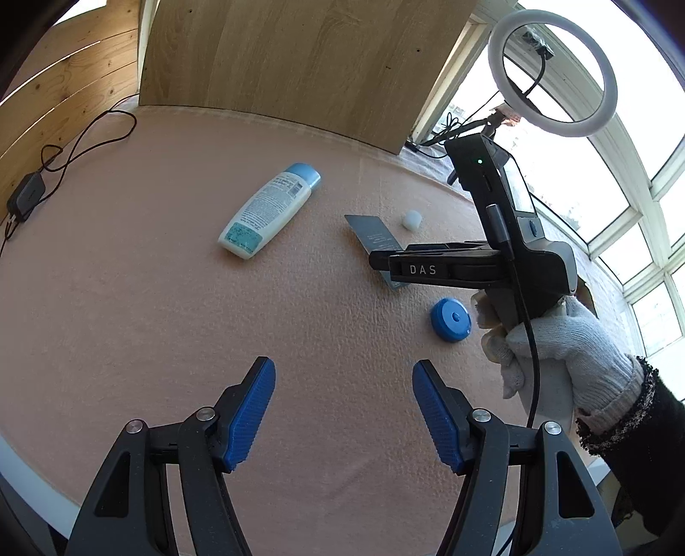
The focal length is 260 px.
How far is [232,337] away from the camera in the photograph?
0.638 feet

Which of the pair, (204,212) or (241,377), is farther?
(204,212)

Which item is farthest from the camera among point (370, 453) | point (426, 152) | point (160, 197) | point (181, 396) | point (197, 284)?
point (426, 152)

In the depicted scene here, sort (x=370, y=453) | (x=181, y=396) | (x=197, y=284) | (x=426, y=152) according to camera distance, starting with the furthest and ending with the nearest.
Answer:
1. (x=426, y=152)
2. (x=197, y=284)
3. (x=370, y=453)
4. (x=181, y=396)

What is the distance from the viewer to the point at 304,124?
15.59 inches

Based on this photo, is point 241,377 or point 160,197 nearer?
point 241,377

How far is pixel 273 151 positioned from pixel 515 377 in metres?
0.390

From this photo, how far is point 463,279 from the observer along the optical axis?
148 mm

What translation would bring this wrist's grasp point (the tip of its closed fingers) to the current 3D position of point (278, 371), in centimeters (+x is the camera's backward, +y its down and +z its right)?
(-6.4, 2.7, -5.1)

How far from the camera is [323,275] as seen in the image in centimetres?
25.1

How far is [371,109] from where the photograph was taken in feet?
1.228

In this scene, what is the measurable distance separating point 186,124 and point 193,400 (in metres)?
0.414

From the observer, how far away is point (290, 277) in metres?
0.238

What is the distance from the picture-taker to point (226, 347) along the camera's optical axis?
189 millimetres

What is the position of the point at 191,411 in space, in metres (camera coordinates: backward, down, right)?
(-0.155, 0.088, -0.112)

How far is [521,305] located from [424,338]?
13.2 cm

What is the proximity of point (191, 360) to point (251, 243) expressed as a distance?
113 millimetres

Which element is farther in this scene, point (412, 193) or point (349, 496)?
point (412, 193)

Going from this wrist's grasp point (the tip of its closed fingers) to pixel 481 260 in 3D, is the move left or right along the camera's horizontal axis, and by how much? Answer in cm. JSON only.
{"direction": "right", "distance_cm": 8.1}

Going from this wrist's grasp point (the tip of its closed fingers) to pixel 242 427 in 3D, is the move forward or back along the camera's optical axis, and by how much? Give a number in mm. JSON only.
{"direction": "back", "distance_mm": 55}

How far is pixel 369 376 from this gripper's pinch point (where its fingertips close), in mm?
97

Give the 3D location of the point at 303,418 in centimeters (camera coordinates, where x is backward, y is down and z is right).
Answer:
(-18.2, 9.6, -3.1)

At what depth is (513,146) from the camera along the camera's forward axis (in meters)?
0.521

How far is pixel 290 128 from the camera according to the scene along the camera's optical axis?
1.238ft

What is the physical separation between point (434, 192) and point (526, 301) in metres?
0.326

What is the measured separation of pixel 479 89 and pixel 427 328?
55.7 cm

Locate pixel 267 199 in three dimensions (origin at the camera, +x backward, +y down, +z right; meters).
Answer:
(-0.241, -0.092, -0.075)
